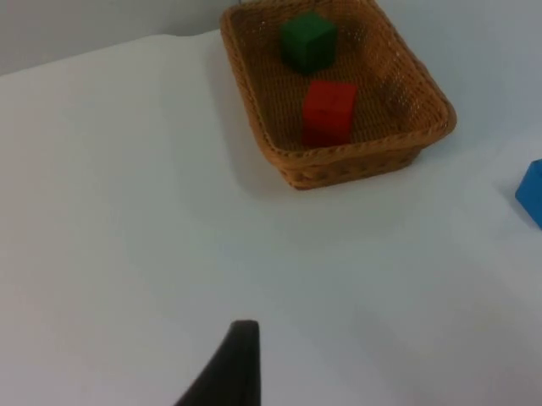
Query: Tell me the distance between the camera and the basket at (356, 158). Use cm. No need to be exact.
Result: 49 centimeters
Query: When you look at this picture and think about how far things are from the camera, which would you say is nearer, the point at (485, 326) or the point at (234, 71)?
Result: the point at (485, 326)
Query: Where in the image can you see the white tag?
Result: This image doesn't seem to have a white tag in it.
